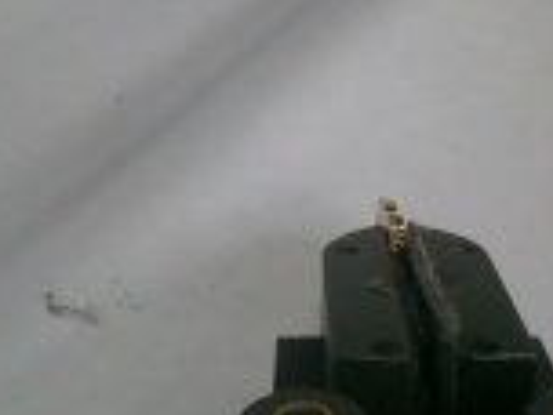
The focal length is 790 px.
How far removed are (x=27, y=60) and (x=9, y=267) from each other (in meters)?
0.04

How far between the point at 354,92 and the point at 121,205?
0.05 metres

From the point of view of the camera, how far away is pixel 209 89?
140 mm

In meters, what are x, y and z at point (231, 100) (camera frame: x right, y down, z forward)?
(-0.008, -0.018, 0.140)

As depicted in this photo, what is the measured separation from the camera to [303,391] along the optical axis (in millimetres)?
77

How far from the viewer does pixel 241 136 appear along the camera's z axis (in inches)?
5.42

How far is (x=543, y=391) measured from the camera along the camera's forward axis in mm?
77

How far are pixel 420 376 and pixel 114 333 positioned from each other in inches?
1.91

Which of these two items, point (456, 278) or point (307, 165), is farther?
point (307, 165)

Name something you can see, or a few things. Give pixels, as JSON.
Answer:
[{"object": "small brass gear", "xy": [391, 223]}]

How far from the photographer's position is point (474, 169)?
0.499 ft

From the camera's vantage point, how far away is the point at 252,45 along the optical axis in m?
0.15

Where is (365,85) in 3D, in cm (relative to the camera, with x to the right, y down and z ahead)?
(1.7, -2.3, 15.2)

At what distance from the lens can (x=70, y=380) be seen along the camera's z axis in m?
0.11

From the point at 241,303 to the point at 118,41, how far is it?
50 millimetres

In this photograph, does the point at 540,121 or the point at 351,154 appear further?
the point at 540,121

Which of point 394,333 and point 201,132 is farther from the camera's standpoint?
point 201,132

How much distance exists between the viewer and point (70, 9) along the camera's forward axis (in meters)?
0.14
